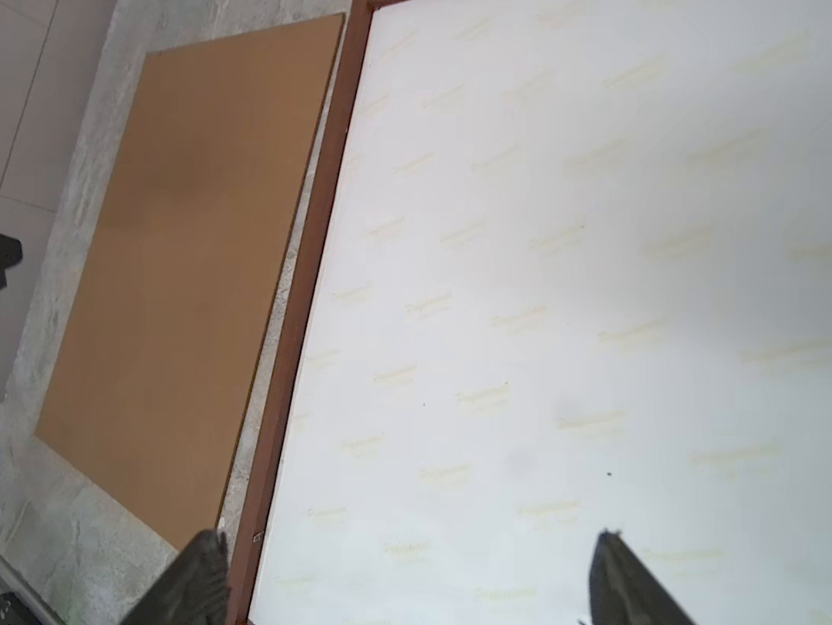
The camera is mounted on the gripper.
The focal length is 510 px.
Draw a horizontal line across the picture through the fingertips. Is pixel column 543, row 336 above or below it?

above

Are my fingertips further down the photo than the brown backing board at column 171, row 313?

yes

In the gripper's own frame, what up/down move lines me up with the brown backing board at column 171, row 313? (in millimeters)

down: 153 mm

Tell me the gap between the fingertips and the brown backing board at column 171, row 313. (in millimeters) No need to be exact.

approx. 424 mm

